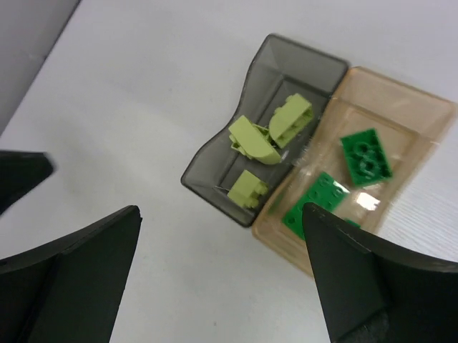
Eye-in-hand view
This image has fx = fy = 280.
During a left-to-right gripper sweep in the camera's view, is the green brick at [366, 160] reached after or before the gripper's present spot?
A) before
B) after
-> B) after
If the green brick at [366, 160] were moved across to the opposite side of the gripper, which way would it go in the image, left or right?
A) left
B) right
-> A) left
